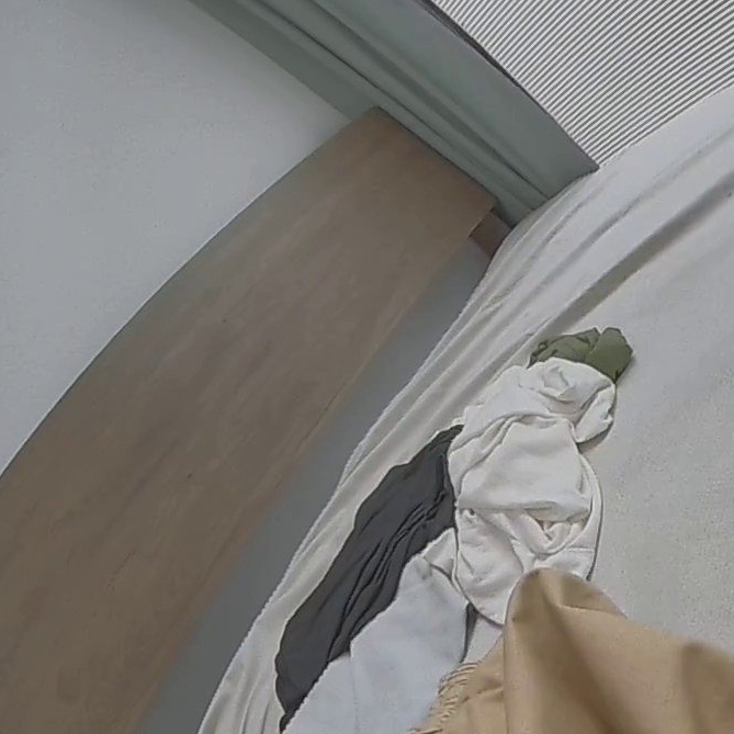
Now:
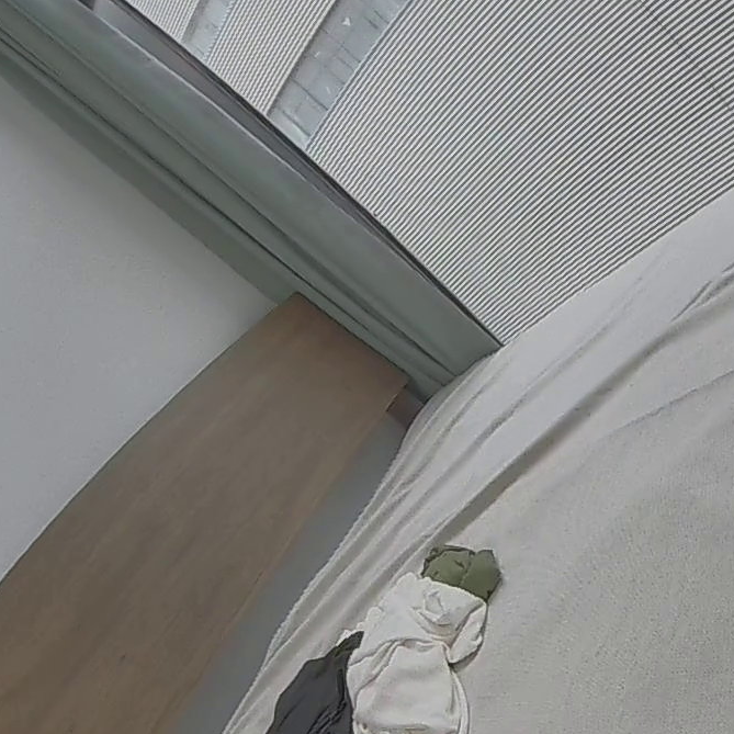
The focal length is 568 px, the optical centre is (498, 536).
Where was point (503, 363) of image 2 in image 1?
[609, 174]
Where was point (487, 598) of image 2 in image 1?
[616, 378]
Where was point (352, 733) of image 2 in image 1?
[454, 522]
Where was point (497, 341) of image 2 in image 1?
[594, 162]
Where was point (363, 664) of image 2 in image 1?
[469, 446]
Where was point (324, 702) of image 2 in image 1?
[416, 499]
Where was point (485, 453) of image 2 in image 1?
[597, 252]
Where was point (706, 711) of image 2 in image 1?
out of view
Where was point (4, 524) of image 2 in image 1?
[65, 343]
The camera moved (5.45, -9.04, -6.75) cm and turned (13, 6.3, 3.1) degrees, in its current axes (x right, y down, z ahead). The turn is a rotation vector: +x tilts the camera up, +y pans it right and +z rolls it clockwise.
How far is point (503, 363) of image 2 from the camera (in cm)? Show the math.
Match in image 1: (609, 174)
Lens distortion: too large to triangulate
Depth by eye ≈ 122.9 cm
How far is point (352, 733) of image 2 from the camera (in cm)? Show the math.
Match in image 1: (454, 522)
Lens distortion: too large to triangulate
Depth by eye ≈ 51.9 cm
